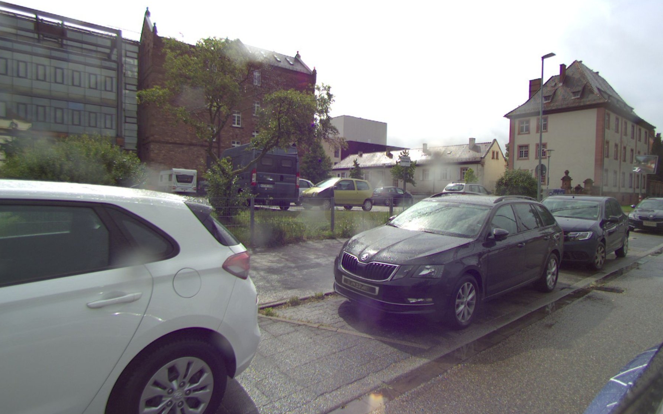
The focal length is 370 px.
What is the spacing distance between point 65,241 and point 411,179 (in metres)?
60.0

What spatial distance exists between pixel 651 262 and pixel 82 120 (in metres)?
44.3

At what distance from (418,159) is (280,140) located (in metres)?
56.6

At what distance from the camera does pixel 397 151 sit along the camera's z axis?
235ft

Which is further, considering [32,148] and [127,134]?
[127,134]

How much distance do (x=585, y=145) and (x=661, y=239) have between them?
37.9 meters

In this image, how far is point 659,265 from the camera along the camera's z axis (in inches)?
333

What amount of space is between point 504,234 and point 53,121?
4361 cm

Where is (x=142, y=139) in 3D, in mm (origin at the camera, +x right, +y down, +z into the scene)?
(-23242, -7928, 44721)

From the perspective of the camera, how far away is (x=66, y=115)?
1424 inches

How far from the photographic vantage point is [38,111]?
34.8 m

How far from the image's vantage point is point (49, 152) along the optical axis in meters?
7.37

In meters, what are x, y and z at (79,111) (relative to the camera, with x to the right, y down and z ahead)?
(-25.51, -9.28, 36.81)

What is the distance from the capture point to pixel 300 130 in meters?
8.65

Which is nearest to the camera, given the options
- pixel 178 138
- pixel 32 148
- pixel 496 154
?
pixel 32 148

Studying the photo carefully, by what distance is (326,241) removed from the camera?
950 cm

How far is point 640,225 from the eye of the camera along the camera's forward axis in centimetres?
1561

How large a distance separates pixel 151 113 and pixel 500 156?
1924 inches

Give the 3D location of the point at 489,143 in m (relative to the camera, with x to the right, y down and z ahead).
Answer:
(24.20, -9.46, 56.81)

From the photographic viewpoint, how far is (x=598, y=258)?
7.77 meters

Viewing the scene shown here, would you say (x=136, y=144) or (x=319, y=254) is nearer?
(x=319, y=254)

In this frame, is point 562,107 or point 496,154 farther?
point 496,154

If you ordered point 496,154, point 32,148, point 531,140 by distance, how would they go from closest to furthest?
point 32,148 → point 531,140 → point 496,154
